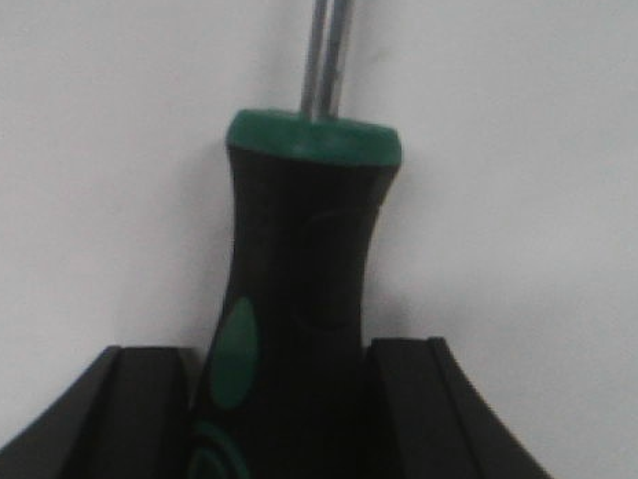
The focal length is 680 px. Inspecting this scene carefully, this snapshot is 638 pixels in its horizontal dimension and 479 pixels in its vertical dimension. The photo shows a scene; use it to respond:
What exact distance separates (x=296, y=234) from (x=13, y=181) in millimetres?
60

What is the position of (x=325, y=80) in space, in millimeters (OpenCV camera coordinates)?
(1, -25, 105)

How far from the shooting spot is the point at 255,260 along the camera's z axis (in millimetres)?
100

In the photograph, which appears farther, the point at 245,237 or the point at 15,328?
the point at 15,328

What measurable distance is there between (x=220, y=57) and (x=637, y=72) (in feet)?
0.24

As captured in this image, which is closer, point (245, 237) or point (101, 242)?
point (245, 237)

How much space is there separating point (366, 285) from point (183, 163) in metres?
0.04

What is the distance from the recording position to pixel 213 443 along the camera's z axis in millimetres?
102

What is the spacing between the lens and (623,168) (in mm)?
130

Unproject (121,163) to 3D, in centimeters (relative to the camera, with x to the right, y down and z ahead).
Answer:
(-3.6, -1.4, 12.3)

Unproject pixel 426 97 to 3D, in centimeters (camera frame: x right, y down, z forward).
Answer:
(2.0, -2.6, 12.4)

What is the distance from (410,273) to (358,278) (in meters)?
0.03

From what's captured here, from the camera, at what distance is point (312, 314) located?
0.10 meters

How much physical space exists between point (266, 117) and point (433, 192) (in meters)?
0.04

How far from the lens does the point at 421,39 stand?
121 millimetres

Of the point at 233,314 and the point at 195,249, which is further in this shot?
the point at 195,249

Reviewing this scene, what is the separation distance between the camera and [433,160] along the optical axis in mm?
128

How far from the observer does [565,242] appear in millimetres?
133

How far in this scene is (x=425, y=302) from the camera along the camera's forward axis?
13.5cm

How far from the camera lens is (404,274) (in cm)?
13.3

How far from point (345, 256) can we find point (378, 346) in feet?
0.05
